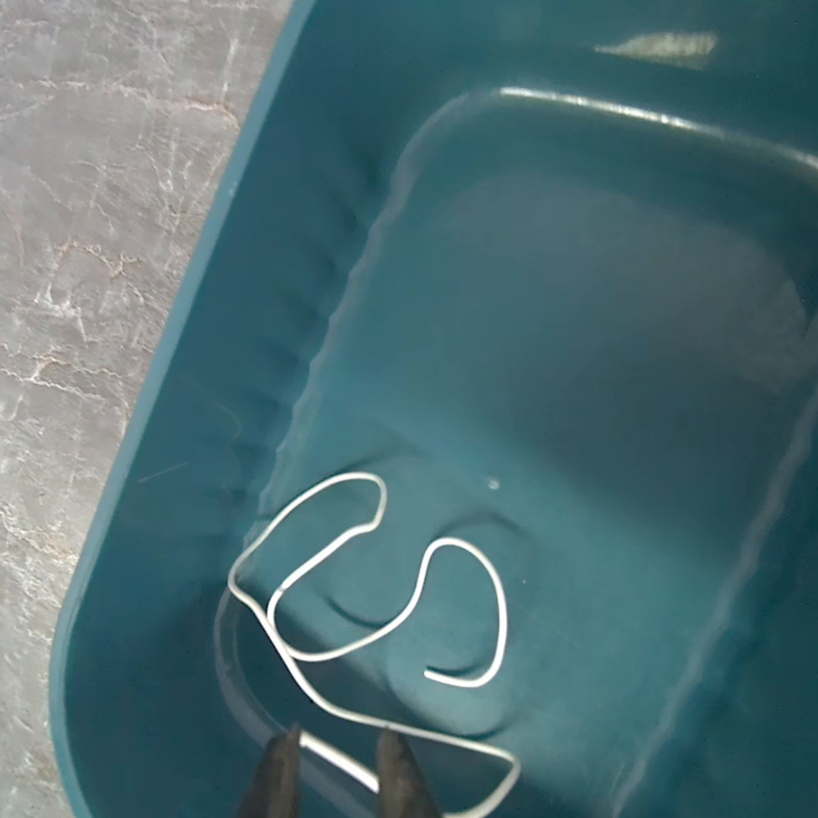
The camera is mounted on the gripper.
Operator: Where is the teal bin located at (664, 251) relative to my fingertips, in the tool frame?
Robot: right: 95 mm; up: 61 mm; forward: 102 mm
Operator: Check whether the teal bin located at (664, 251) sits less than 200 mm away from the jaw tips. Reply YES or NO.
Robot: YES
